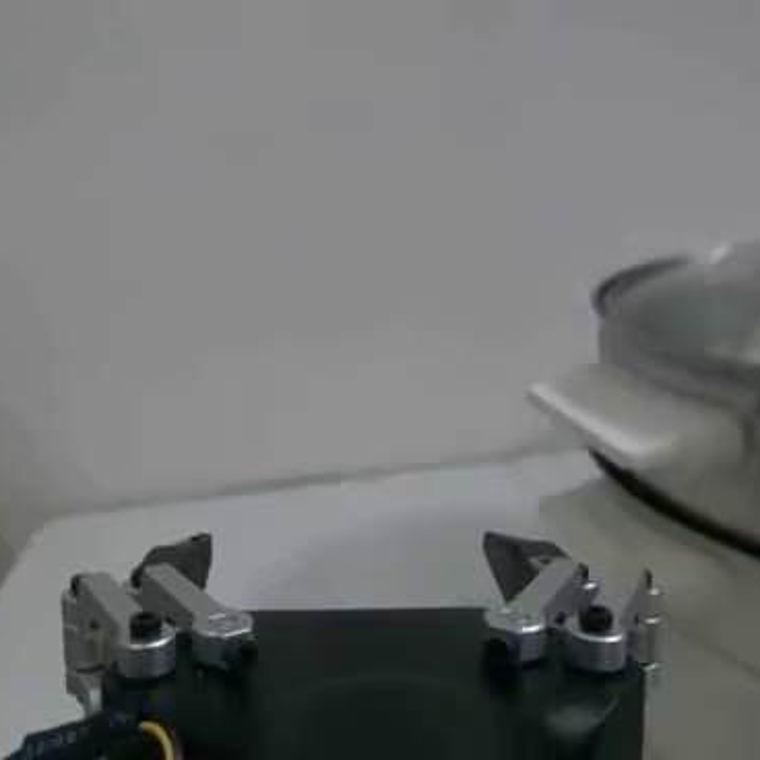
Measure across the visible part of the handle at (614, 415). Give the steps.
Physical span ≈ 8.5 cm
Endpoints: (536, 385), (726, 460)
Span in the image = √((726 − 536)² + (460 − 385)²) = 204 px
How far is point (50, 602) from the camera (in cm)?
52.4
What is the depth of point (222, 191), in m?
0.594
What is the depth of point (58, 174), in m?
0.585
